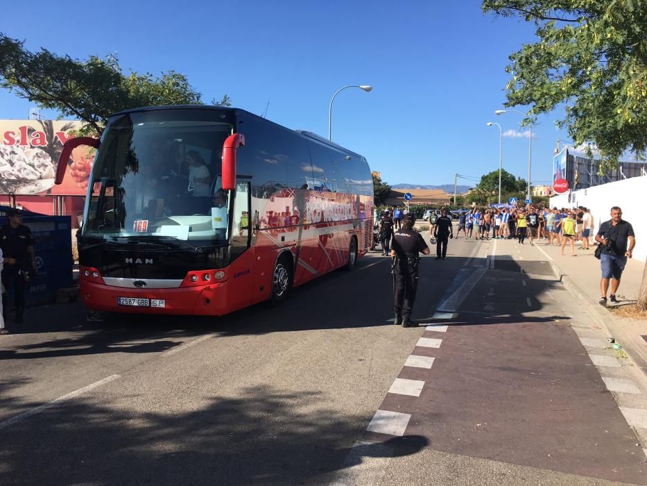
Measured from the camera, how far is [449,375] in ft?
18.4

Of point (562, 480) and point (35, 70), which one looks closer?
point (562, 480)

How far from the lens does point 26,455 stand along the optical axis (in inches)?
143

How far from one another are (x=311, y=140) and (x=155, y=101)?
975cm

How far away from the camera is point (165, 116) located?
7.33 m

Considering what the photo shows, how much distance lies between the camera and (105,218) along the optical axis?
23.8 ft

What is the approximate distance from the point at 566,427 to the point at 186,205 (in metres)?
5.30

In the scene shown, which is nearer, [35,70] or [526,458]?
[526,458]

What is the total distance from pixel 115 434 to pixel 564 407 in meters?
4.12

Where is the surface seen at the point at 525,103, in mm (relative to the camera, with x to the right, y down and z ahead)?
(3971, -2740, 9625)

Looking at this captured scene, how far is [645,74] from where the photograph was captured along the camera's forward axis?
699cm

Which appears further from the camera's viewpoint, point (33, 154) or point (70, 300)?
point (33, 154)

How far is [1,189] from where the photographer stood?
4303cm

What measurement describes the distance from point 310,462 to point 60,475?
1723mm

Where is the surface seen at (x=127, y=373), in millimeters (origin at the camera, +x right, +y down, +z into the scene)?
(-2187, 1449, 5469)

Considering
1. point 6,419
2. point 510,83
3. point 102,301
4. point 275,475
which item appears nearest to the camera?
point 275,475

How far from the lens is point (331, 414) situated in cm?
444

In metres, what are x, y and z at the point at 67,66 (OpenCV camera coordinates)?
(-7.38, -5.07, 14.16)

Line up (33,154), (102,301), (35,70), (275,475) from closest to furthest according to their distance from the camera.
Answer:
(275,475), (102,301), (35,70), (33,154)

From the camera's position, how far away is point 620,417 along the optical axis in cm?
456

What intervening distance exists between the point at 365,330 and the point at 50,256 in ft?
20.9

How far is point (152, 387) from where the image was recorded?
5.01 metres

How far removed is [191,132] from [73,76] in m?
9.49
